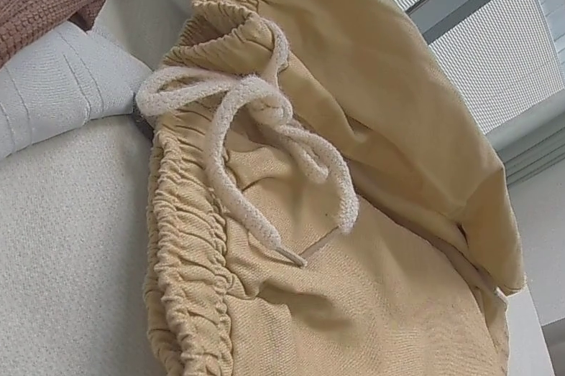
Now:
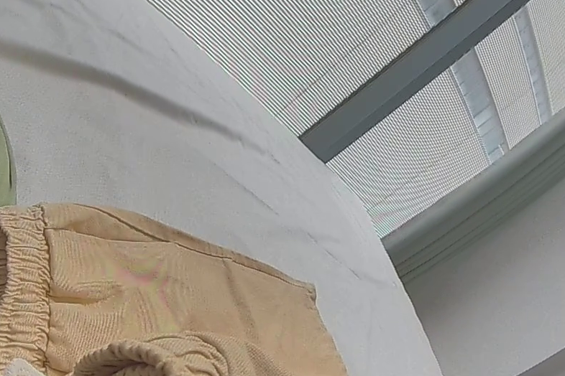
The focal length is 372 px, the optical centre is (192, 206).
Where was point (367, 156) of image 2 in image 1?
[441, 66]
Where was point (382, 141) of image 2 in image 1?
[457, 51]
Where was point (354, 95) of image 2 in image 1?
out of view
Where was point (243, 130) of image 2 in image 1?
hidden
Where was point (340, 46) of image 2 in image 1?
out of view
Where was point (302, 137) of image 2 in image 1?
hidden
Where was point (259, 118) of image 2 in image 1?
hidden
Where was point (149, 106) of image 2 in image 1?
out of view
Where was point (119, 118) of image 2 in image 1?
out of view
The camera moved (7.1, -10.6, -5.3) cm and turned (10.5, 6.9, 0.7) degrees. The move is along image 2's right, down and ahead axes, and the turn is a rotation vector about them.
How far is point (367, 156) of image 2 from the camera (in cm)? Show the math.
Match in image 1: (441, 66)
Lens distortion: too large to triangulate
Estimated depth ≈ 153.7 cm
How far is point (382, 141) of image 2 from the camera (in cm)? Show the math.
Match in image 1: (457, 51)
Lens distortion: too large to triangulate
Estimated depth ≈ 149.1 cm
